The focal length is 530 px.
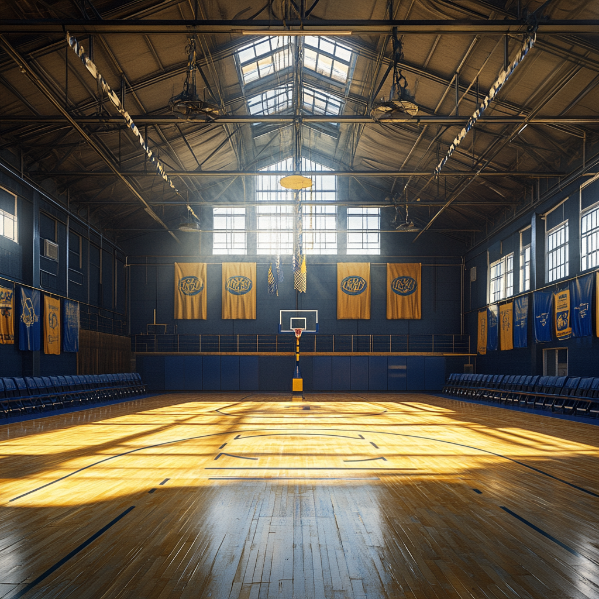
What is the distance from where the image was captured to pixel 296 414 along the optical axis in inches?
551

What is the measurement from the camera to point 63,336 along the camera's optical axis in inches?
716

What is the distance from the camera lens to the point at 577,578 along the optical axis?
10.5ft

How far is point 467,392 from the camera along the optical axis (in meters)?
21.1

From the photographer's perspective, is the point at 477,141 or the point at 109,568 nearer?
the point at 109,568

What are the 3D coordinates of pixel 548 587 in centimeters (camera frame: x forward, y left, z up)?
(309, -145, -168)

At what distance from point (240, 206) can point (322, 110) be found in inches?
209

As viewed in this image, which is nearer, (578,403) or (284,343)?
(578,403)

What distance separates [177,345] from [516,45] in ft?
61.8

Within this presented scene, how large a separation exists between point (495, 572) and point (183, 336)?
76.0ft

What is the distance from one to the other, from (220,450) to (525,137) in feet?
43.9

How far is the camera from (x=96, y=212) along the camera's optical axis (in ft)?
74.0

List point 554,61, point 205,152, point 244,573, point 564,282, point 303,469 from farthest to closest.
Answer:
point 205,152 → point 564,282 → point 554,61 → point 303,469 → point 244,573

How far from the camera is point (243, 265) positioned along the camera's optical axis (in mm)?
25391

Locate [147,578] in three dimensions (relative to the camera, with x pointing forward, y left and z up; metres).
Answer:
(3.20, 0.92, -1.69)

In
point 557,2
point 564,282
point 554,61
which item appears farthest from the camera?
point 564,282

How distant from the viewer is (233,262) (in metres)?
25.5

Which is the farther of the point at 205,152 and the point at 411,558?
the point at 205,152

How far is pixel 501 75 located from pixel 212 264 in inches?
686

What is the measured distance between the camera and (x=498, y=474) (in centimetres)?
625

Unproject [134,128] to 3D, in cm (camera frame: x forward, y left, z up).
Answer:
(1253, 390, 404)

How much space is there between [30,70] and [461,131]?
384 inches

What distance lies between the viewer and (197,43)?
1379 centimetres
